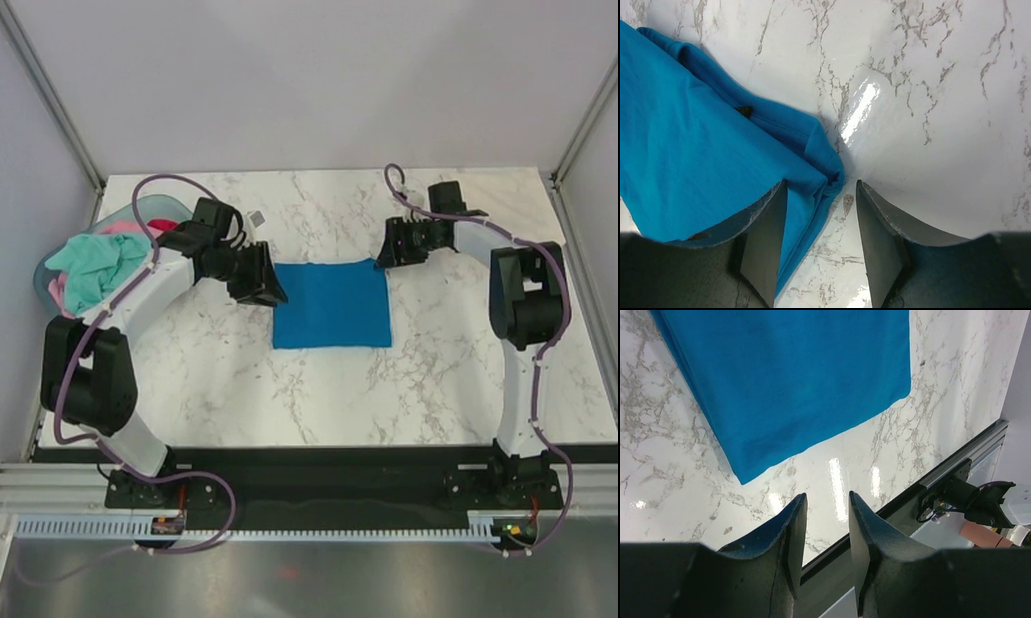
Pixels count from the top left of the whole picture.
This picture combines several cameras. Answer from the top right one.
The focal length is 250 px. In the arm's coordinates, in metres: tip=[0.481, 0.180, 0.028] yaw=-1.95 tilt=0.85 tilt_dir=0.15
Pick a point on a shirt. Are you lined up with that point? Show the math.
Shirt: pixel (691, 160)
Going straight down, the gripper lands at: (823, 188)
Error right in the picture ≈ -0.123 m
Error up in the picture ≈ 0.007 m
Picture right, in the arm's axes = (cos(yaw), sin(yaw)) = (cos(-1.95), sin(-1.95)) = (-0.370, -0.929)
Picture up, in the arm's axes = (-sin(yaw), cos(yaw)) = (0.929, -0.370)
Move = error right × picture right + error up × picture up = -0.123 × (-0.370, -0.929) + 0.007 × (0.929, -0.370) = (0.052, 0.112) m
Target = tip + move = (0.481, 0.180) + (0.052, 0.112) = (0.533, 0.292) m
Distance to move = √(0.052² + 0.112²) = 0.123 m
Lined up (within 0.02 m)? 0.123 ≥ 0.02, so no
